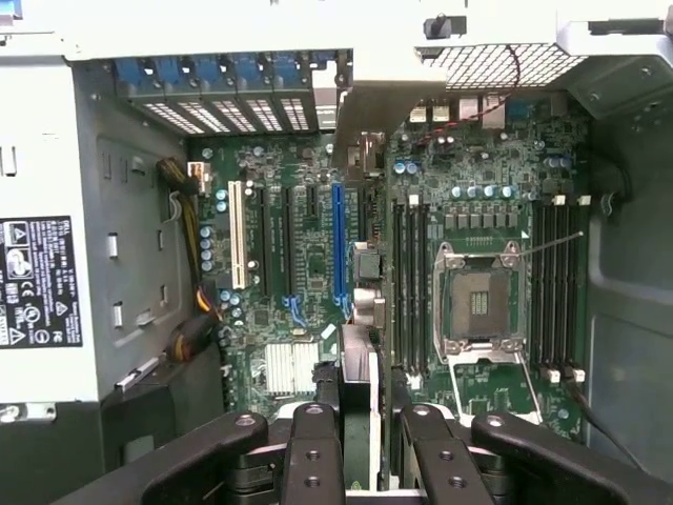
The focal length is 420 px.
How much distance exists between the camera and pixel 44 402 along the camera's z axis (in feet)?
0.67

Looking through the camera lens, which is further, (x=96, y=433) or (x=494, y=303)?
(x=494, y=303)

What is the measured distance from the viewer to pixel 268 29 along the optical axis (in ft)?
0.61

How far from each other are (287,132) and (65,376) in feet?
0.73

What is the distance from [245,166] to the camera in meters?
0.34

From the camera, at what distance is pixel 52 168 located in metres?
0.20

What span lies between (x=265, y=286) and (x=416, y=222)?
0.13 m

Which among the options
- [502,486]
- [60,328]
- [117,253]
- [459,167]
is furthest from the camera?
[459,167]

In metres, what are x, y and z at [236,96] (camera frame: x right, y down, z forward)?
(-0.056, -0.092, 0.234)

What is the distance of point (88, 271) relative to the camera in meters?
0.20

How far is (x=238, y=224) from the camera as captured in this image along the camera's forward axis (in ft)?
1.08

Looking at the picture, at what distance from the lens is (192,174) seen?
311 mm

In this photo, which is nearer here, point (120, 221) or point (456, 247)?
point (120, 221)

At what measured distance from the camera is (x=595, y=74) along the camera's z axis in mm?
250

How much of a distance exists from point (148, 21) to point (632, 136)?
31.1cm

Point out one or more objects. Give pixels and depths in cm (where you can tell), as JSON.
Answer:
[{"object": "motherboard", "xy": [305, 254], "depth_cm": 34.3}, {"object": "gpu", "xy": [358, 315]}]

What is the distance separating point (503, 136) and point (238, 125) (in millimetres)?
205

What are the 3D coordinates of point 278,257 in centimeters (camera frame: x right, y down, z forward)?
(-4.7, 0.0, 34.3)
